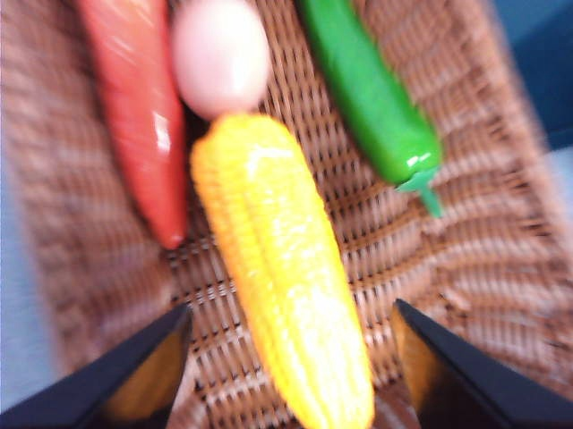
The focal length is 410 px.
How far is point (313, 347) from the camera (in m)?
0.153
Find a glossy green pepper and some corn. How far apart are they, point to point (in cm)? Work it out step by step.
Glossy green pepper: at (372, 94), depth: about 19.0 cm
Corn: at (282, 278), depth: about 15.3 cm
Gap in the image plane: about 9.0 cm
Depth gap = 19.0 - 15.3 = 3.7 cm
Distance = sqrt(gap in the image plane^2 + depth gap^2) = sqrt(9.0^2 + 3.7^2) = 9.7 cm
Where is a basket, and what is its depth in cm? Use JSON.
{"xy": [465, 268], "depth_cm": 20.1}
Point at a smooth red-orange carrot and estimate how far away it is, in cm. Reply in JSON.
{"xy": [140, 116], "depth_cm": 16.9}
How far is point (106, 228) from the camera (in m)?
0.155
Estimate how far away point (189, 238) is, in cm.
19.5
